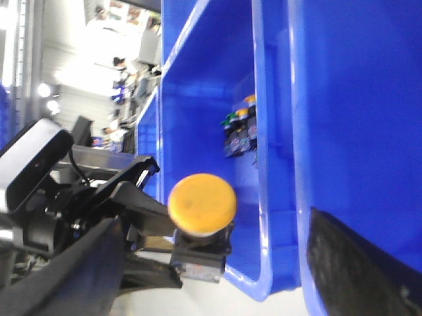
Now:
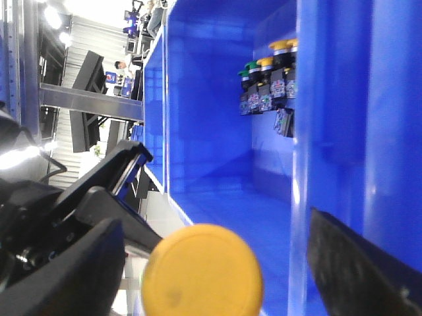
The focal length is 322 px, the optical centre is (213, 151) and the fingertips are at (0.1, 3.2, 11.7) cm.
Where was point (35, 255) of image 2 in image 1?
[85, 222]
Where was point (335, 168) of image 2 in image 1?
[285, 162]
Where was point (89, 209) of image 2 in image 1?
[120, 193]
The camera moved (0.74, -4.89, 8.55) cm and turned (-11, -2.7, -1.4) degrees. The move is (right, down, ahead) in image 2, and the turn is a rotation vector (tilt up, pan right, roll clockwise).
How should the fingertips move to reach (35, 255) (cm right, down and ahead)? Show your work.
Same point in image 1: (85, 222)
Lens distortion: small
Corrected for the turn = (85, 222) rotated by (11, 2.7, 1.4) degrees = (104, 156)
Disparity in y = 156 - 255 = -99 px
Pixels from centre = 156 - 151 = 5 px
Depth = (focal length * move down - pixels from centre * move ahead) / disparity = (322 * (-4.89) - 5 * 8.55) / (-99) = (-1574.58 - 42.75) / (-99) = -1617.33 / (-99) = 16.3 cm
Right of the camera = (x - centre x) * depth / focal length = (35 - 213) * 16.3 / 322 = -9.0 cm
Down from the camera = (y - centre y) * depth / focal length = (255 - 151) * 16.3 / 322 = 5.3 cm
From the fingertips = (right, down, depth) - fingertips = (-9.0, 5.3, 16.3) - (0.1, 3.2, 11.7) = (-9.1, 2.1, 4.6) cm
If I closed now, would that point be between the fingertips? no
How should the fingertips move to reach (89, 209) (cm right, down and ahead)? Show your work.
Same point in image 1: (120, 193)
Lens distortion: small
Corrected for the turn = (120, 193) rotated by (11, 2.7, 1.4) degrees = (137, 129)
Disparity in y = 129 - 209 = -80 px
Pixels from centre = 129 - 151 = -22 px
Depth = (focal length * move down - pixels from centre * move ahead) / disparity = (322 * (-4.89) - (-22) * 8.55) / (-80) = (-1574.58 - (-188.1)) / (-80) = -1386.48 / (-80) = 17.3 cm
Right of the camera = (x - centre x) * depth / focal length = (89 - 213) * 17.3 / 322 = -6.7 cm
Down from the camera = (y - centre y) * depth / focal length = (209 - 151) * 17.3 / 322 = 3.1 cm
From the fingertips = (right, down, depth) - fingertips = (-6.7, 3.1, 17.3) - (0.1, 3.2, 11.7) = (-6.8, -0.1, 5.6) cm
If I closed now, would that point be between the fingertips? no
